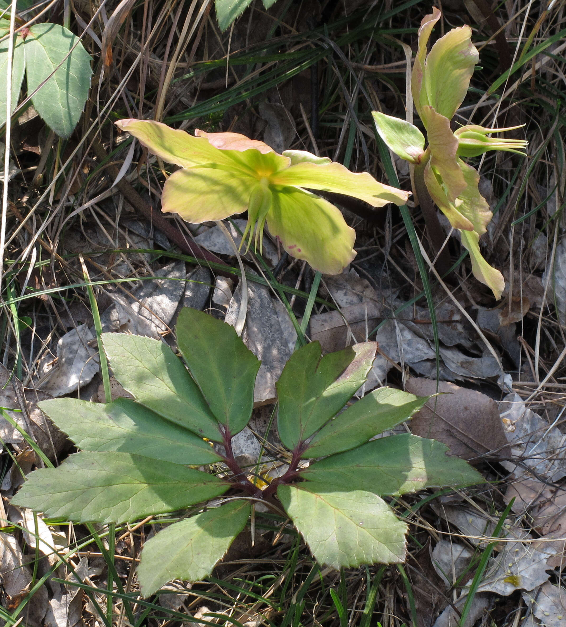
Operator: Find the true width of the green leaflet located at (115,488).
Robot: 2.1 cm
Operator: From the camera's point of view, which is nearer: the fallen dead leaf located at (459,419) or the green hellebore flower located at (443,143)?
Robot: The green hellebore flower
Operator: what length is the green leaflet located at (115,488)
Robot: 6.5 cm
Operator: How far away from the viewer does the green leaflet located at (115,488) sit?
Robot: 23.9 cm
